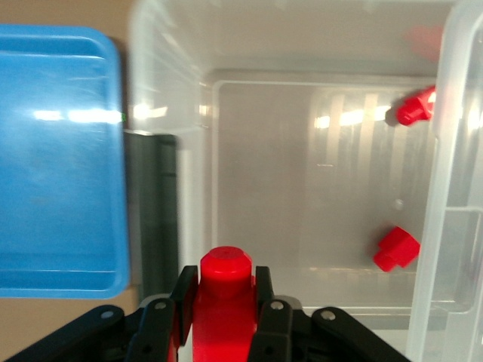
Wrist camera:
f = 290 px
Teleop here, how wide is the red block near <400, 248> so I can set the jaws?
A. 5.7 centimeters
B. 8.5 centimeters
A.
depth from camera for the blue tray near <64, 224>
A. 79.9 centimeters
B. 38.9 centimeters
B.
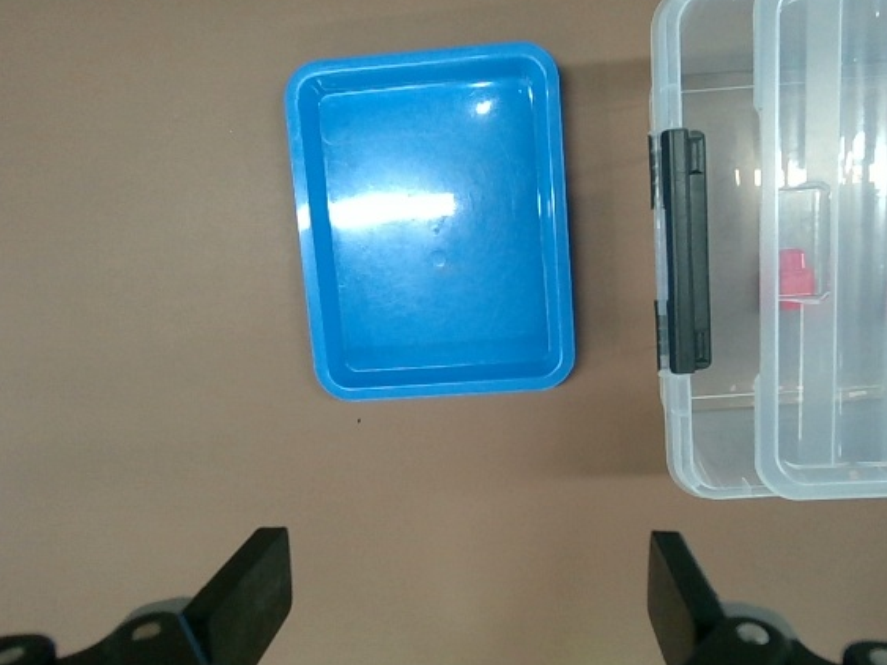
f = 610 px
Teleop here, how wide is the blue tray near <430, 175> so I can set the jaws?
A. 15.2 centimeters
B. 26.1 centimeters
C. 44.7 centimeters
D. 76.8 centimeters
B.
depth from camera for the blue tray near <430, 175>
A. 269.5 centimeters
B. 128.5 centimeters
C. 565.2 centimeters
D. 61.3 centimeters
D.
